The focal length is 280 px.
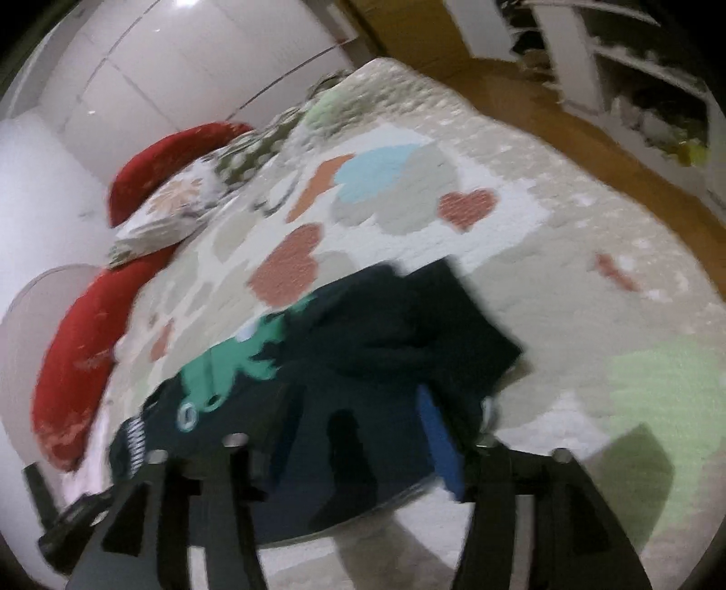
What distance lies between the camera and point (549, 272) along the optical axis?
12.4 cm

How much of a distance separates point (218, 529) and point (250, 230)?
1.266ft

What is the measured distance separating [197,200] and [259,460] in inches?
28.98

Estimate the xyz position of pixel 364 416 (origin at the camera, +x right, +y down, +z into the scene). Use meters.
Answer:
(0.003, 0.049, 0.125)

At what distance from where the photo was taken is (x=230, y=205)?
533mm

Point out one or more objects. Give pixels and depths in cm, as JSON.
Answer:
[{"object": "bedspread", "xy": [566, 282], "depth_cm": 11.6}, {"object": "pants", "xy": [386, 344], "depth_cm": 12.8}]

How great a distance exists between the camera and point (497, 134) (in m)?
0.209

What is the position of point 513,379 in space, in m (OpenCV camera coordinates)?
(0.070, 0.030, 0.109)

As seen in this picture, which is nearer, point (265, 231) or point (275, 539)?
point (275, 539)

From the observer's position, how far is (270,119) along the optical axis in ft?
5.082

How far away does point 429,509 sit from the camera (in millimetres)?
97

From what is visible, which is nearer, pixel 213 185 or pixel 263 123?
pixel 213 185

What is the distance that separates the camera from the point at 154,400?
24.1 cm

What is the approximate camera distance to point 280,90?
1403 millimetres

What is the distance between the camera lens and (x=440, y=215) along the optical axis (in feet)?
0.601

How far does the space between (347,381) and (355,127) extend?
38.2 centimetres

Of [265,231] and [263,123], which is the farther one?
[263,123]

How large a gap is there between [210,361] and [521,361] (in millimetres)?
225
